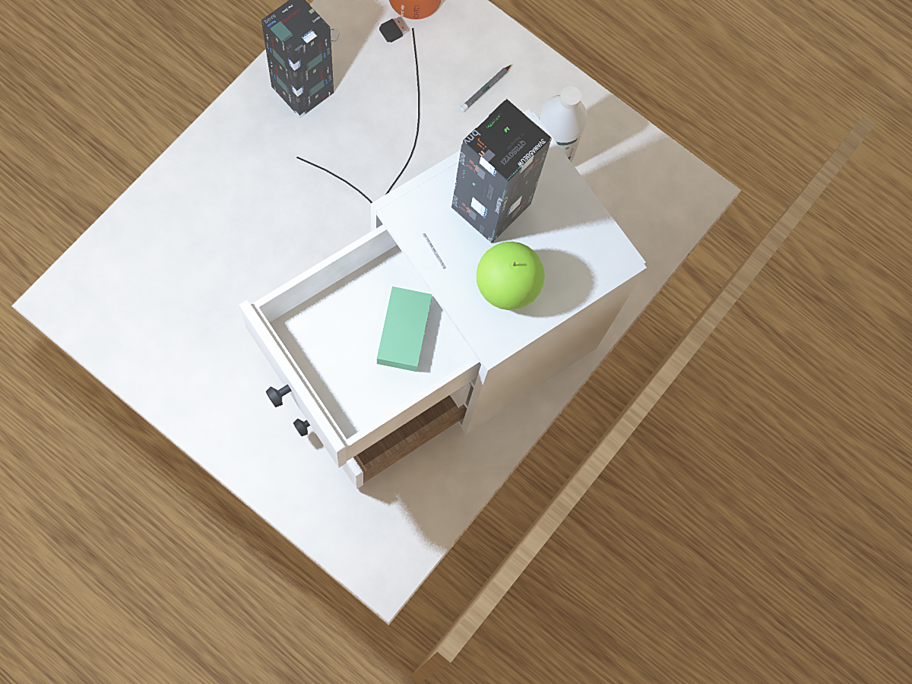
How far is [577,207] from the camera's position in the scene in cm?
163.0

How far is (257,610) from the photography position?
2477 millimetres

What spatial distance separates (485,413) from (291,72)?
0.583 m

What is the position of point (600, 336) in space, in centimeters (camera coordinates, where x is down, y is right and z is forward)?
(-0.8, 21.1, 188.0)

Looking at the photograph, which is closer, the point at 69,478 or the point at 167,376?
the point at 167,376

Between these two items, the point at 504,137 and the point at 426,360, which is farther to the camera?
the point at 426,360

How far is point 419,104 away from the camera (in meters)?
2.061

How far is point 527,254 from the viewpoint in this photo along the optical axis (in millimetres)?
1532

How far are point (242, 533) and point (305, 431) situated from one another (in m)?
0.761

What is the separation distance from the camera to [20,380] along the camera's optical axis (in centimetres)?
257.2

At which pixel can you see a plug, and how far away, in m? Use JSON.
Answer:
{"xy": [393, 30], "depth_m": 2.086}

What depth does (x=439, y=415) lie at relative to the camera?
6.253 ft

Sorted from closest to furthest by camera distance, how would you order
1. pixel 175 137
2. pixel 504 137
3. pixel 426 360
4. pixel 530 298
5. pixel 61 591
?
pixel 504 137, pixel 530 298, pixel 426 360, pixel 61 591, pixel 175 137

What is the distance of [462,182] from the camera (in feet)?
5.000

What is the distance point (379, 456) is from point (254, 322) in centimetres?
32.3

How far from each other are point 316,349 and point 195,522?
3.168ft

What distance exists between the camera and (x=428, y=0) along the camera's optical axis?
6.730ft

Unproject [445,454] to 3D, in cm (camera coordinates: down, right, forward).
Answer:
(16.6, -1.5, 190.6)

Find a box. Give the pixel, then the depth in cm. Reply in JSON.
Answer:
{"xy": [299, 55], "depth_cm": 186.3}
